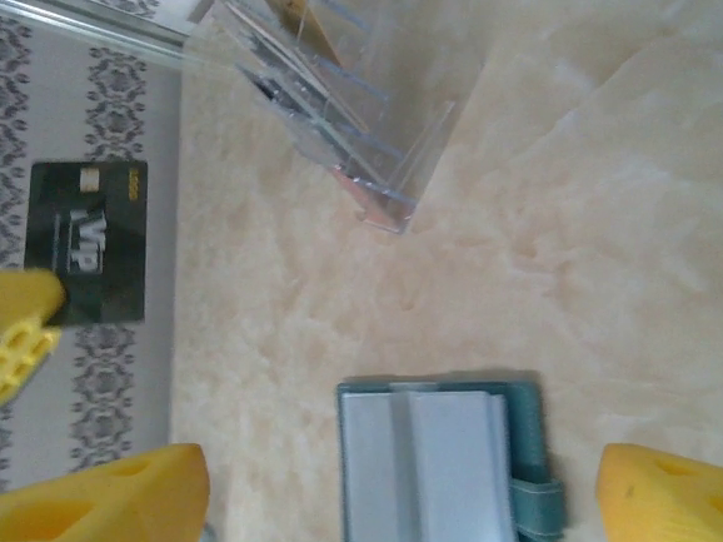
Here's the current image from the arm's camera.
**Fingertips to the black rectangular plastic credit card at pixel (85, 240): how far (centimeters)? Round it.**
21

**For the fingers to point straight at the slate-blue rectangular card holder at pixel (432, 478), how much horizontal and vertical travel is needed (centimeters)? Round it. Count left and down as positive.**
(-2, 13)

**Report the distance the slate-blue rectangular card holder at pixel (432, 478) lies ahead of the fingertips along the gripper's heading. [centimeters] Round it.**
11

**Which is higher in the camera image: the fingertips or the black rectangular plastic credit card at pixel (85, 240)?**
the black rectangular plastic credit card at pixel (85, 240)

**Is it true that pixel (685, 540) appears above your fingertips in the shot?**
no

